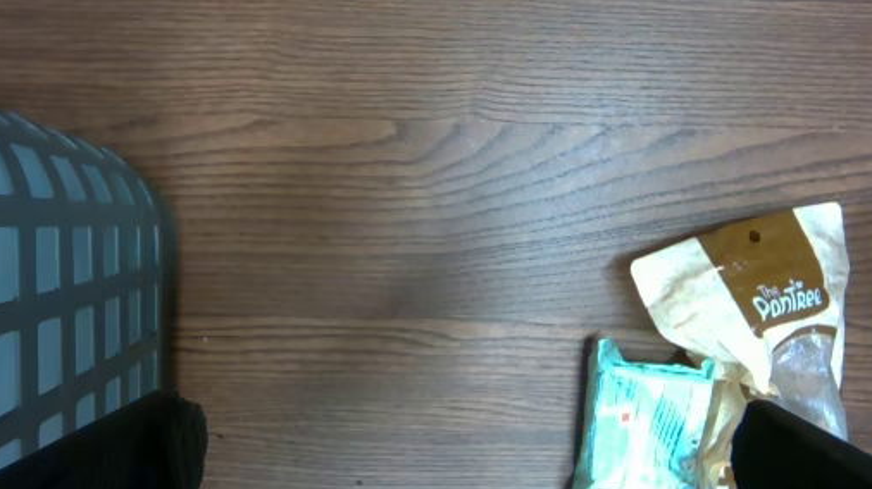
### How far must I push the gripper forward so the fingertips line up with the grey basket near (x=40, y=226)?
10.6cm

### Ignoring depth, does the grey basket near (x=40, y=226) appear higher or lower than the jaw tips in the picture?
higher

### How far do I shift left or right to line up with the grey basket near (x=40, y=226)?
left: 15.0cm

